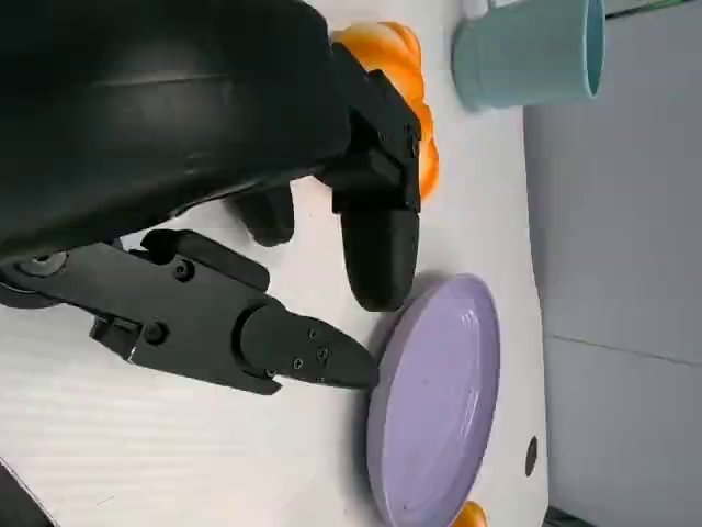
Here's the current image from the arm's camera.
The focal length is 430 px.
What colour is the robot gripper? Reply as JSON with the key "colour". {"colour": "black"}
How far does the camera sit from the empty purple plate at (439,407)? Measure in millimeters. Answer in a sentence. It's 345 mm away.
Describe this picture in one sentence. A black robot gripper reaches over a white table with an empty purple plate, a teal mug and bumpy orange items on it.
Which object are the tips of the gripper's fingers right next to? They are right next to the plate.
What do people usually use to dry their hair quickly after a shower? A hair dryer
